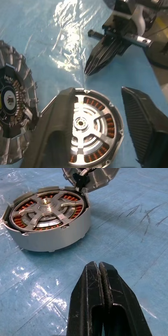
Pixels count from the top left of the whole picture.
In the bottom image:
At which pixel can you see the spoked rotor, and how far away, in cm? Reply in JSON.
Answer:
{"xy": [46, 209], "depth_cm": 14.6}

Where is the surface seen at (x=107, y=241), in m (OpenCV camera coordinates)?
(0.025, -0.011, 0.153)

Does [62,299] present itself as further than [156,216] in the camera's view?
No

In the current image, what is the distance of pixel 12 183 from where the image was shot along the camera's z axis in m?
0.315

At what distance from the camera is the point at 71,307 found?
0.204 feet

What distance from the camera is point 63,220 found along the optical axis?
0.431 ft

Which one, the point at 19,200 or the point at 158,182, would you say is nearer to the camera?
the point at 19,200

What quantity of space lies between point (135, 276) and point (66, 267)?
64 mm

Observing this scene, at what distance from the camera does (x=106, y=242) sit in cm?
15.3

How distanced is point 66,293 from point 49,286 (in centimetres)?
1.7

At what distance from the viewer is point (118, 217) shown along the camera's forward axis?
17.9 centimetres

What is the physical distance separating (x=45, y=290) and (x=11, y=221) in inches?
3.13

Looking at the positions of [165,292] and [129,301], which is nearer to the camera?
[129,301]

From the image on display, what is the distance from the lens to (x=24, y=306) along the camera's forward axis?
11.2 centimetres

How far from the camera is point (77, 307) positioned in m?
0.061

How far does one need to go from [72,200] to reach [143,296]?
12.4 centimetres

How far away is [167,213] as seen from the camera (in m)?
0.179

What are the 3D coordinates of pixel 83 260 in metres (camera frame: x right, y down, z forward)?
(-0.001, 0.009, 0.138)
